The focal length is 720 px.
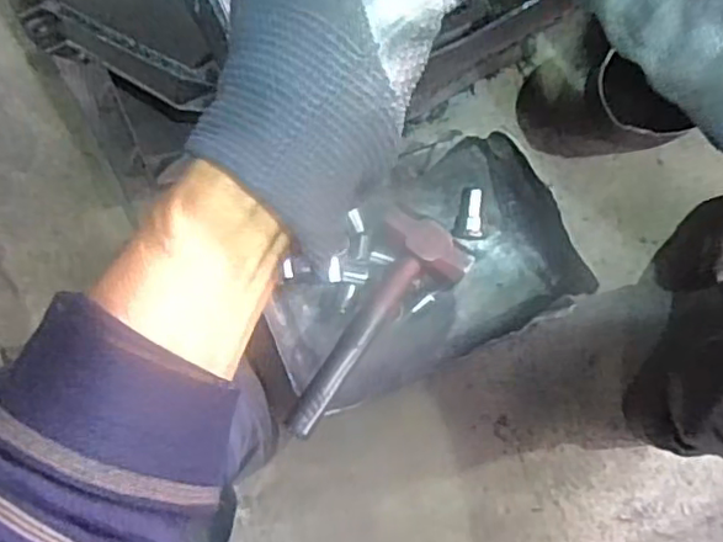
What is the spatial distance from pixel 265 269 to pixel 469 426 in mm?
554

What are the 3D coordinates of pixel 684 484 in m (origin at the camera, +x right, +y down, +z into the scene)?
(0.328, 0.217, 0.740)

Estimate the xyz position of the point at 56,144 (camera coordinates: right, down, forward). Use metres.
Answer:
(-0.326, -0.135, 0.766)

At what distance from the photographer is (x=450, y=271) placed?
27.99 inches

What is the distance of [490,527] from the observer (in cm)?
75.6

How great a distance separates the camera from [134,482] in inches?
9.11

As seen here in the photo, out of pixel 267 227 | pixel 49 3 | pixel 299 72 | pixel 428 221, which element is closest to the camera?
pixel 299 72

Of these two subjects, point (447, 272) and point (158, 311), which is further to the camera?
point (447, 272)

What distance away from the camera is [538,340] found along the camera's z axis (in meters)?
0.74

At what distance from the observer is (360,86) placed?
21.8cm

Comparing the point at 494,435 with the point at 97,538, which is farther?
the point at 494,435

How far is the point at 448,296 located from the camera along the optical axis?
73.2 cm

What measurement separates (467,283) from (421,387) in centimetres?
11.6

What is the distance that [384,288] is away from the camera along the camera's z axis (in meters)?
0.70

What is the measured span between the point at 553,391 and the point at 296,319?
0.28 meters

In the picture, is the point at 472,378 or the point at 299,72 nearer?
the point at 299,72

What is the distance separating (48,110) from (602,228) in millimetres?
589

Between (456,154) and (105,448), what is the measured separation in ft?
1.81

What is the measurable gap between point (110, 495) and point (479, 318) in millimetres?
551

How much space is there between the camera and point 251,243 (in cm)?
23.9

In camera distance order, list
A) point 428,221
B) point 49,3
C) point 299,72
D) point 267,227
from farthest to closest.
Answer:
point 428,221 → point 49,3 → point 267,227 → point 299,72

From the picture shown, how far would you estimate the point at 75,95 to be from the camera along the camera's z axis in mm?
749

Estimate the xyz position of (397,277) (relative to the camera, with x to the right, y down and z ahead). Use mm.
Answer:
(35, 7, 708)
